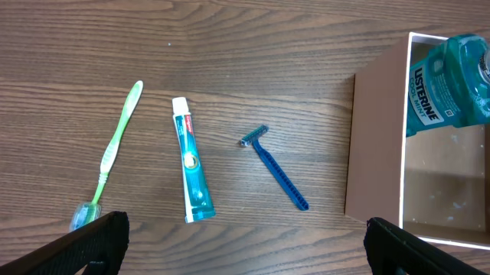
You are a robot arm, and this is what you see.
Question: In this image, how far are the gripper's fingertips from the bottle at column 449, row 76? Reply in plain English.
Answer: The gap from the gripper tips to the bottle at column 449, row 76 is around 21.9 centimeters.

